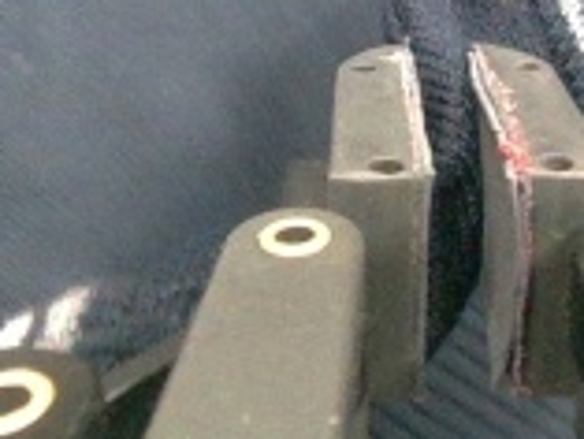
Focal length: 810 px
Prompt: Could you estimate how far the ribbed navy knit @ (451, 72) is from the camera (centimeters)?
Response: 11.8 centimeters

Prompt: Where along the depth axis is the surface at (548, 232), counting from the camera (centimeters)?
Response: 8.5 centimeters

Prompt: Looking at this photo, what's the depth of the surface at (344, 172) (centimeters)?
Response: 8.7 centimeters

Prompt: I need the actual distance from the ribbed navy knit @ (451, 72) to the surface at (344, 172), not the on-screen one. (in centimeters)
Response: 4.0 centimeters

